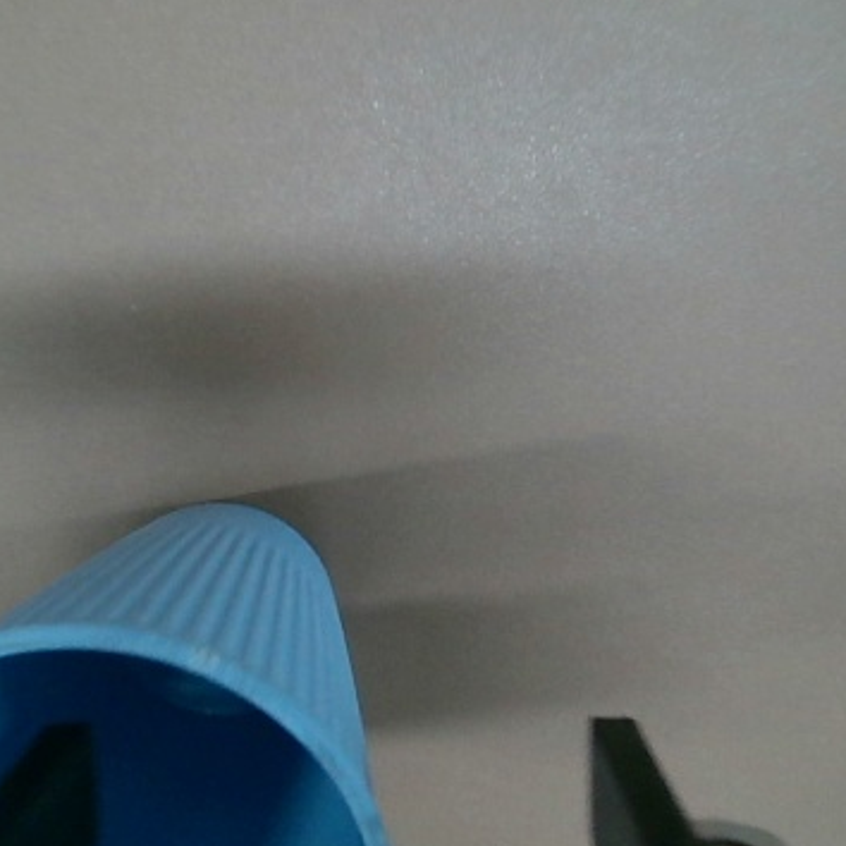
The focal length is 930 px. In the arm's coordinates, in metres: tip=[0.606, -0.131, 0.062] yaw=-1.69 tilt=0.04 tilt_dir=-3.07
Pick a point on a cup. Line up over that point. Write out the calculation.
Cup: at (218, 581)
Going straight down, the gripper lands at: (354, 602)
Offset right in the image ≈ -0.020 m
Offset up in the image ≈ 0.032 m
Image right, in the arm's axes = (cos(yaw), sin(yaw)) = (cos(-1.69), sin(-1.69)) = (-0.119, -0.993)
Image up, in the arm's axes = (-sin(yaw), cos(yaw)) = (0.993, -0.119)
Move = offset right × image right + offset up × image up = -0.020 × (-0.119, -0.993) + 0.032 × (0.993, -0.119) = (0.034, 0.016) m
New position = tip + move = (0.606, -0.131) + (0.034, 0.016) = (0.640, -0.115) m
Distance to move = √(0.034² + 0.016²) = 0.038 m
Lined up before the move (within 0.02 m)? 0.038 ≥ 0.02, so no
